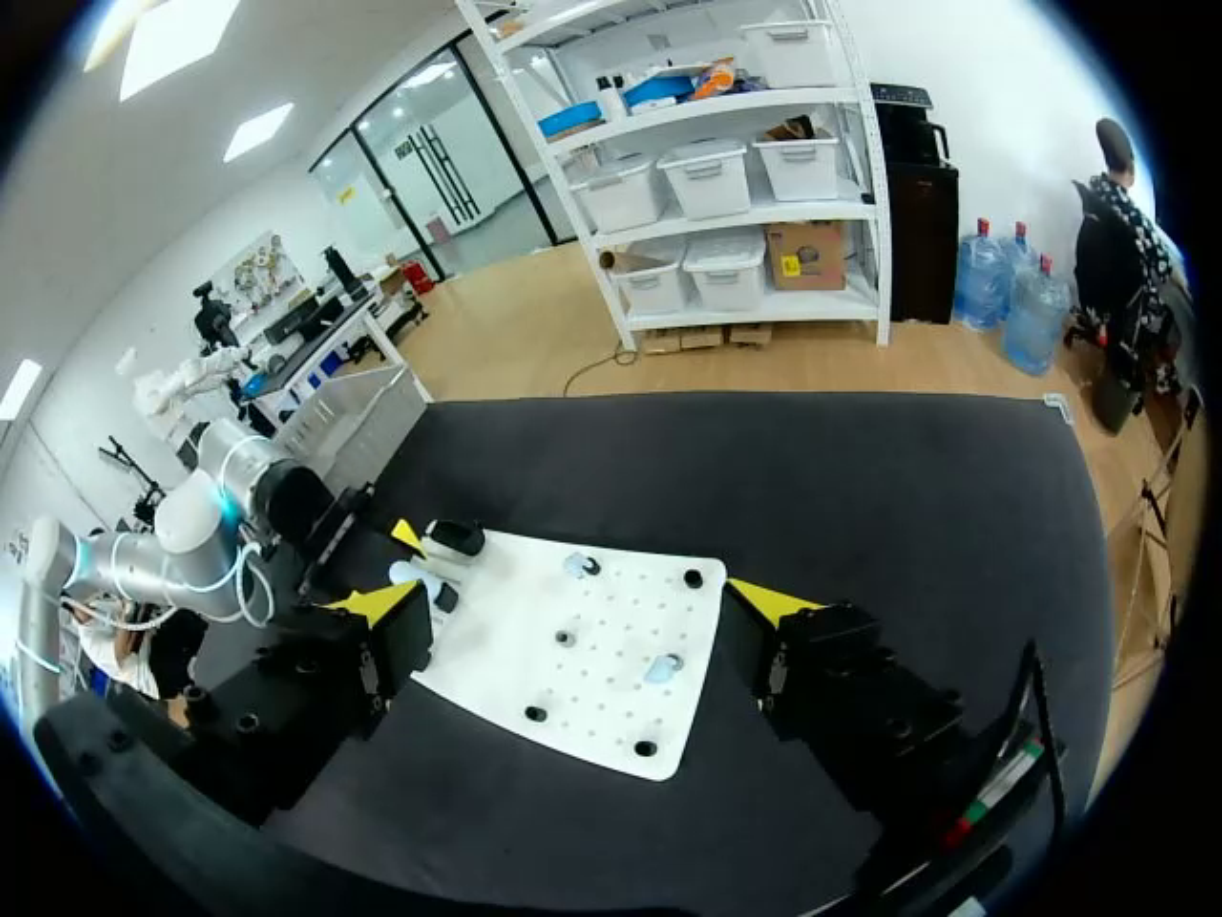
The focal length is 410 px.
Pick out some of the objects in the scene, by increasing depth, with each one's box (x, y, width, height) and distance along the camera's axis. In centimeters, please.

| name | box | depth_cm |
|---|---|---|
| white pegboard | [412, 531, 314, 250] | 25.2 |
| white metal shelf | [592, 178, 284, 70] | 96.1 |
| white storage bin | [754, 138, 86, 63] | 96.4 |
| white storage bin | [657, 139, 93, 81] | 105.9 |
| blue tray | [538, 101, 65, 37] | 107.2 |
| white storage bin | [571, 153, 95, 80] | 123.0 |
| cardboard box | [766, 222, 80, 68] | 127.1 |
| white metal shelf | [628, 273, 250, 58] | 127.4 |
| white storage bin | [684, 227, 82, 84] | 134.2 |
| white storage bin | [613, 237, 82, 78] | 155.6 |
| cardboard box | [729, 323, 44, 23] | 155.8 |
| cardboard box | [682, 325, 42, 25] | 164.5 |
| cardboard box | [640, 329, 42, 26] | 173.9 |

